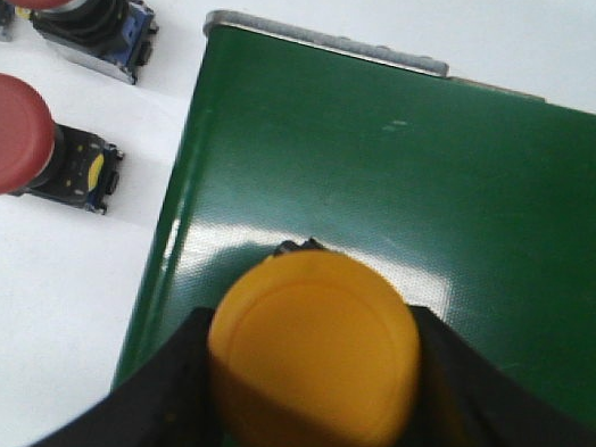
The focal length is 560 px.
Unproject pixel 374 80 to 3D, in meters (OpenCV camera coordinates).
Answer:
(0.024, -0.046, 0.177)

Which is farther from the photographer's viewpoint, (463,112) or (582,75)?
(582,75)

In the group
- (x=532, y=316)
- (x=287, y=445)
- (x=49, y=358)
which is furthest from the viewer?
(x=49, y=358)

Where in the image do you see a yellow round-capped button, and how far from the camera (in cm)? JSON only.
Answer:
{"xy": [315, 361], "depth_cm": 10.0}

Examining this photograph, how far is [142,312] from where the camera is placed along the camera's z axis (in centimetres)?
17.1

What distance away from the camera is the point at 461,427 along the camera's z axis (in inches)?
3.25

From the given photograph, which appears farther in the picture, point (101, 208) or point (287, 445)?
point (101, 208)

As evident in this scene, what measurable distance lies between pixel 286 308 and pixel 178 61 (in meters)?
0.179

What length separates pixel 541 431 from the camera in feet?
0.241

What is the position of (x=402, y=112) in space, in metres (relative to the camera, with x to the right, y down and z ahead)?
(0.033, -0.035, 0.176)

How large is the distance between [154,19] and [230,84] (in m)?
0.098

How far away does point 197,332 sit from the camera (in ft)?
0.349

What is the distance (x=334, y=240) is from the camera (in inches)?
6.81

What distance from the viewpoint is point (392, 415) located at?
9.9 cm

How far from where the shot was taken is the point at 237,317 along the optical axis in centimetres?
10.2

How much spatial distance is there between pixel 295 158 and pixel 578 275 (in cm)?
9.4

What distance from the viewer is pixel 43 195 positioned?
20.8cm

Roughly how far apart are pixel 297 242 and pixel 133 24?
4.72 inches
